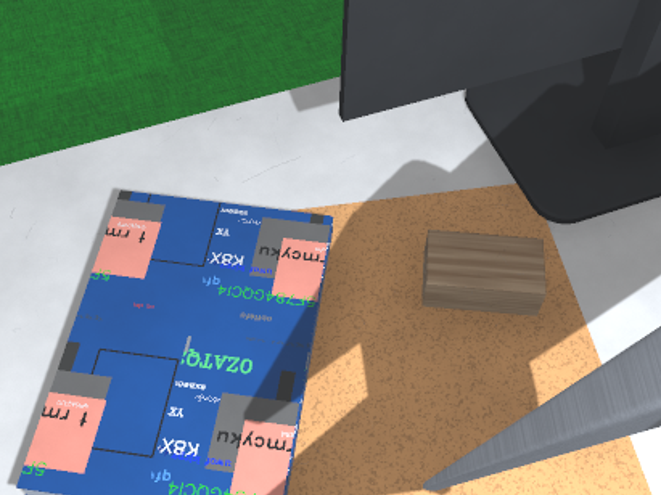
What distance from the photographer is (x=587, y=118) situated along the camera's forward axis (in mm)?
751

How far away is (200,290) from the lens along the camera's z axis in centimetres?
62.6

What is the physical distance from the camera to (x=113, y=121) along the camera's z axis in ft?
5.83

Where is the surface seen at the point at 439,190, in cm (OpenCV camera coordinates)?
(8.9, -4.6, 71.3)

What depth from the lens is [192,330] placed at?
0.61m

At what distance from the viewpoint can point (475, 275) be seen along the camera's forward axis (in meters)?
0.62

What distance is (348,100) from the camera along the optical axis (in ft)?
1.99

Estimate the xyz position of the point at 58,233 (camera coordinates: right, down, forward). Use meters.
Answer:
(-0.213, -0.010, 0.678)

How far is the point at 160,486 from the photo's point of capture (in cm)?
53.8

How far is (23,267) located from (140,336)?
0.12 m

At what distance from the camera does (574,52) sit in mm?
659

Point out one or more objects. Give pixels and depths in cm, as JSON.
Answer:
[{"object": "block", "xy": [483, 272], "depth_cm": 62.7}, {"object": "book", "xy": [185, 365], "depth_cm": 59.0}]
